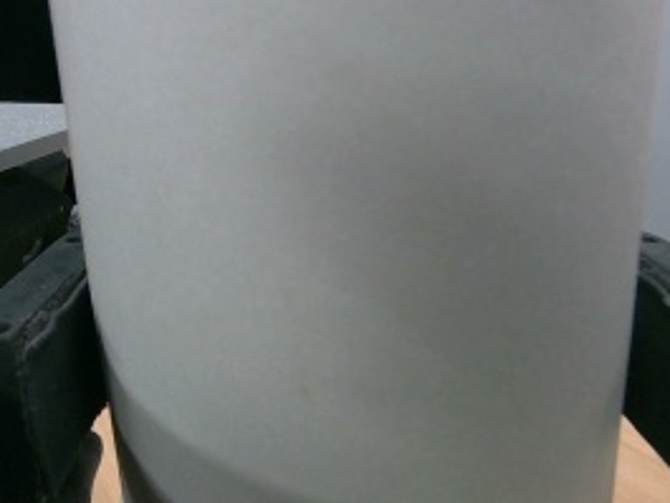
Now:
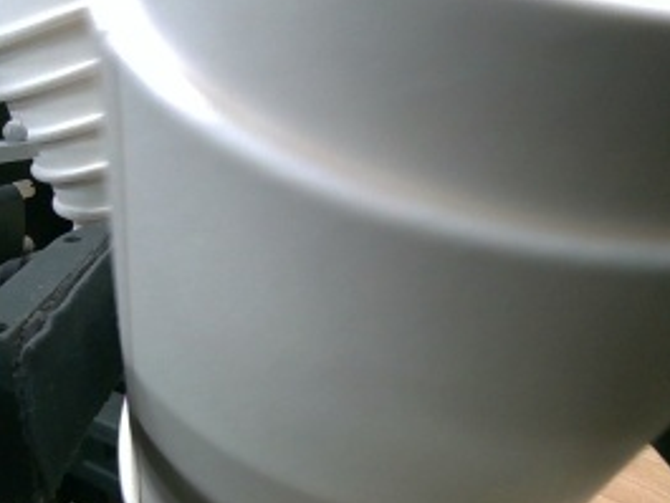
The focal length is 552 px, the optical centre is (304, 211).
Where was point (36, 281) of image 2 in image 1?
on the gripper
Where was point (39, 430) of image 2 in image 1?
on the gripper
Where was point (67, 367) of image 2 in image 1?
on the gripper
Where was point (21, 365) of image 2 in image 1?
on the gripper
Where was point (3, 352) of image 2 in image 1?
on the gripper
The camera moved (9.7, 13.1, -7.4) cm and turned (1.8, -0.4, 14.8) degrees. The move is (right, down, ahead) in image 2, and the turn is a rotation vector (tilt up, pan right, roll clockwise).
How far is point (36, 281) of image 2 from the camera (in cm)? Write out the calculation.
Match in image 1: it moves with the camera, so can't triangulate
Estimated depth ≈ 7.5 cm
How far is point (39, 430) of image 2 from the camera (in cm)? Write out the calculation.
Match in image 1: it moves with the camera, so can't triangulate
Estimated depth ≈ 6.5 cm
